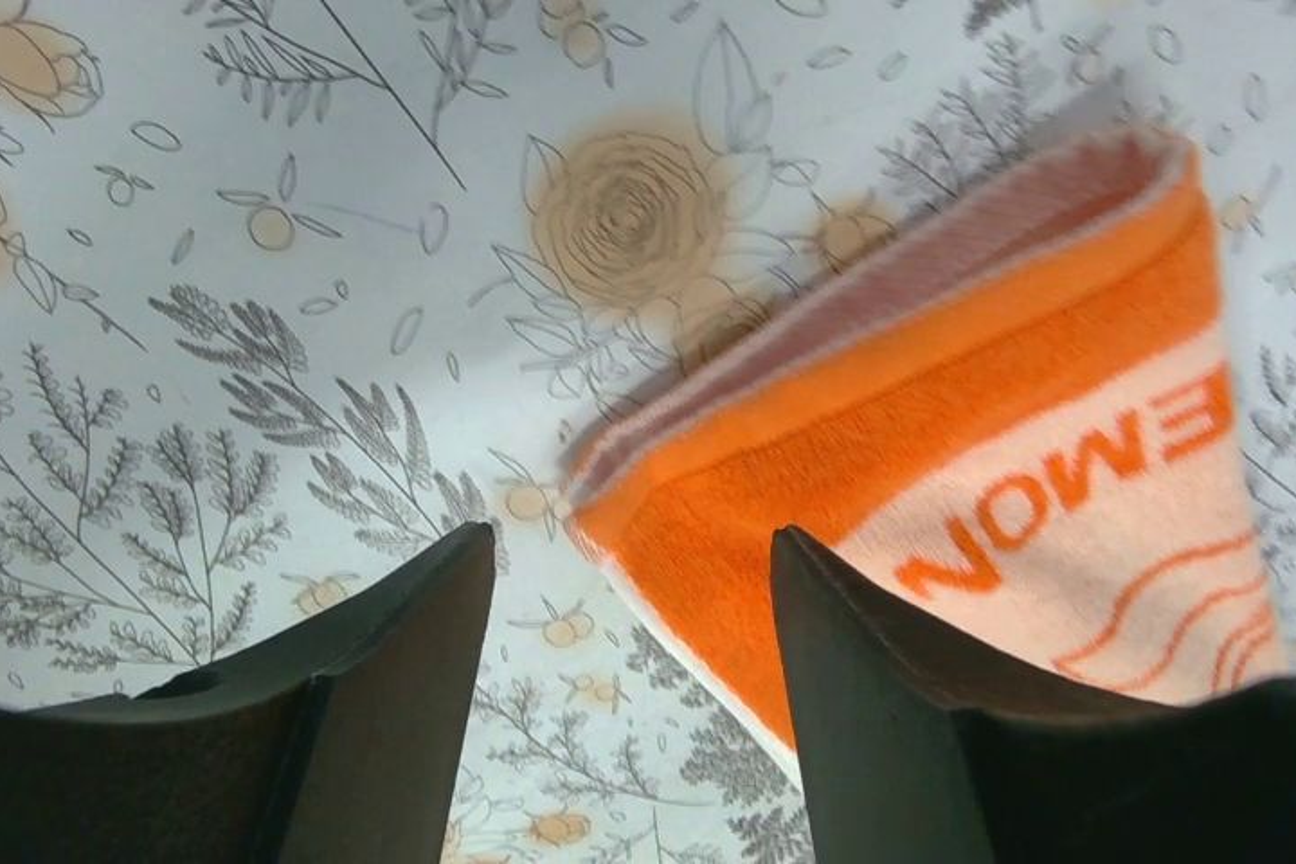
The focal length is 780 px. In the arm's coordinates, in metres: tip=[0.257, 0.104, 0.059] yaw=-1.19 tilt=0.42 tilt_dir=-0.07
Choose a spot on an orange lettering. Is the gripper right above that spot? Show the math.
Orange lettering: at (1120, 450)
Where the gripper would land: (593, 412)
Error right in the picture ≈ 0.142 m
Error up in the picture ≈ -0.016 m
Picture right, in the arm's axes = (cos(yaw), sin(yaw)) = (cos(-1.19), sin(-1.19)) = (0.372, -0.928)
Picture up, in the arm's axes = (-sin(yaw), cos(yaw)) = (0.928, 0.372)
Move = error right × picture right + error up × picture up = 0.142 × (0.372, -0.928) + (-0.016) × (0.928, 0.372) = (0.038, -0.138) m
Goal = tip + move = (0.257, 0.104) + (0.038, -0.138) = (0.295, -0.034) m
Distance to move = √(0.038² + (-0.138)²) = 0.143 m
Lined up (within 0.02 m)? 0.143 ≥ 0.02, so no
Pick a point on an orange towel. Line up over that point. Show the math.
Orange towel: at (972, 414)
Where the gripper would land: (593, 412)
Error right in the picture ≈ 0.094 m
Error up in the picture ≈ 0.000 m
Picture right, in the arm's axes = (cos(yaw), sin(yaw)) = (cos(-1.19), sin(-1.19)) = (0.372, -0.928)
Picture up, in the arm's axes = (-sin(yaw), cos(yaw)) = (0.928, 0.372)
Move = error right × picture right + error up × picture up = 0.094 × (0.372, -0.928) + 0.000 × (0.928, 0.372) = (0.035, -0.087) m
Goal = tip + move = (0.257, 0.104) + (0.035, -0.087) = (0.292, 0.017) m
Distance to move = √(0.035² + (-0.087)²) = 0.094 m
Lined up to begin with (within 0.02 m)? 0.094 ≥ 0.02, so no
